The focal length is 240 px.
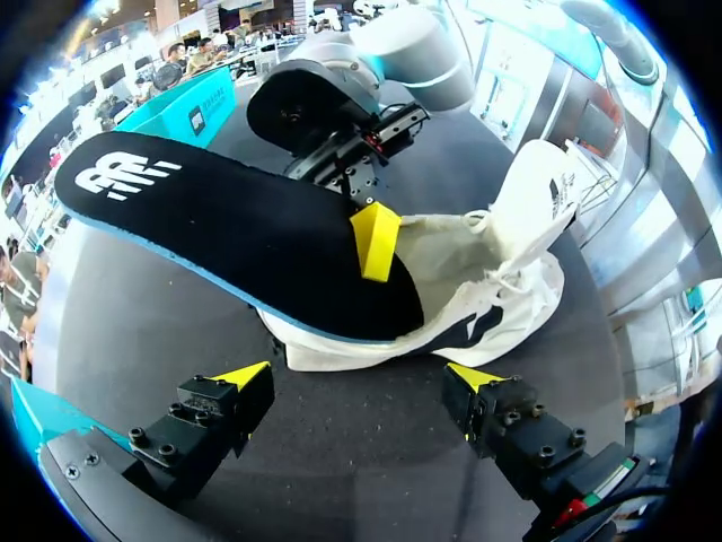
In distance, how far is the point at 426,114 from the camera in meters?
0.128

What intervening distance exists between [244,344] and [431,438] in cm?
18.4

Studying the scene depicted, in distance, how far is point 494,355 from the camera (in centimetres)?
18.0

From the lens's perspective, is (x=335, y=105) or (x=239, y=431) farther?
(x=335, y=105)

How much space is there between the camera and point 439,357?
0.195 m

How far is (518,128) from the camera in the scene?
4.553 feet

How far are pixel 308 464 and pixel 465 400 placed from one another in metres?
0.152

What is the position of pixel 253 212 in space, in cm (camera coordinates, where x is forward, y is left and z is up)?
(8.9, 4.3, 2.6)

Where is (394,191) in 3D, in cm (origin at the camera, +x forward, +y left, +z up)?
(29.4, -4.6, 11.0)

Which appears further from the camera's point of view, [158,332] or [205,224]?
[158,332]

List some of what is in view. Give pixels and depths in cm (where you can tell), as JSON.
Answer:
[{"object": "shoe", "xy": [498, 272]}, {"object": "insole", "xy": [227, 219], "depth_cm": 8.1}]

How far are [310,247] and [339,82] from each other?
12.2 cm

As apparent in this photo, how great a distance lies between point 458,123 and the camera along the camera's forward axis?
1.414 ft

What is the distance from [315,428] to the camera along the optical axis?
0.163 m

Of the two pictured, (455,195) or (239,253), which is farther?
(455,195)

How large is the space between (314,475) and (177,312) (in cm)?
21.2

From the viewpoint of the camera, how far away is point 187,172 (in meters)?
0.072

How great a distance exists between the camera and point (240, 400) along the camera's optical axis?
69mm
